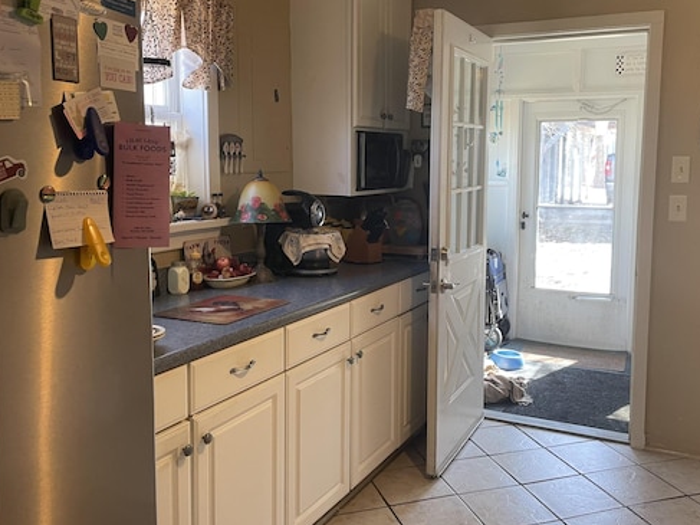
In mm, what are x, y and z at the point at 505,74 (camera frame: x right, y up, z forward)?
(1111, 1347, 4741)

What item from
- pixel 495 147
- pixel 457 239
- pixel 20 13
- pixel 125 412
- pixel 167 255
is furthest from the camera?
pixel 495 147

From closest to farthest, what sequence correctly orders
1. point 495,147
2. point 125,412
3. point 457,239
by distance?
1. point 125,412
2. point 457,239
3. point 495,147

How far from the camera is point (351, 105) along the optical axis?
302 cm

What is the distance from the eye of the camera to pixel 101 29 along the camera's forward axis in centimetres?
127

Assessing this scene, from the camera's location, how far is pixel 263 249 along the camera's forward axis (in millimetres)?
2966

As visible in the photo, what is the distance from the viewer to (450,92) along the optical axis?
2.73m

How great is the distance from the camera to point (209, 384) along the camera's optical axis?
190 cm

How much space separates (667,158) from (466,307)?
115cm

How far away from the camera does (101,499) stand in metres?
1.38

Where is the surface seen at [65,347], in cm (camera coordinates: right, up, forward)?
(-51, -15, 126)

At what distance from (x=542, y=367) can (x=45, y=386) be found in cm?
369

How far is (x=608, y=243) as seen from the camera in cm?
475

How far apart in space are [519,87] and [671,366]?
2.36m

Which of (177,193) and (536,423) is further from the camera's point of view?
(536,423)

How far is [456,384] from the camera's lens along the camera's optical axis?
3.15 m

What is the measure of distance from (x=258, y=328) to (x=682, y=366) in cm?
213

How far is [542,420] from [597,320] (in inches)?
59.3

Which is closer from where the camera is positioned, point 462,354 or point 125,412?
point 125,412

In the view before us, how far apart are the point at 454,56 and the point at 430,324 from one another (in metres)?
1.12

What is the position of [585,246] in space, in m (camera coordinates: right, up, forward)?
(1.70, 0.11, 4.81)

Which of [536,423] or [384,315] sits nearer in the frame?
[384,315]

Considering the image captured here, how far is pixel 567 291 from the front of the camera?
192 inches
